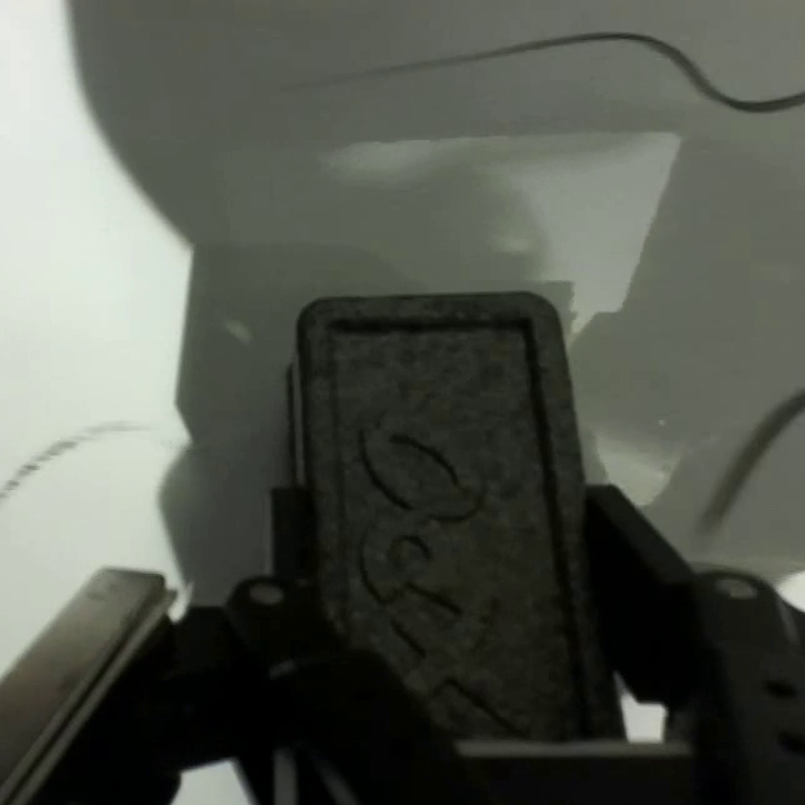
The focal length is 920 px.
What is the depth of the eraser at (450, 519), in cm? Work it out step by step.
Physical span ≈ 4.6 cm
Endpoints: (311, 541), (583, 500)
Span in the image = sqrt((583 - 311)^2 + (541 - 500)^2) = 275 px
Distance = focal length * physical span / span in the image = 920 * 4.6 / 275 = 15.4 cm
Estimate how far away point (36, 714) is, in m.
0.098
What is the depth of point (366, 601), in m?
0.148
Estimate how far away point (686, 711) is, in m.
0.111
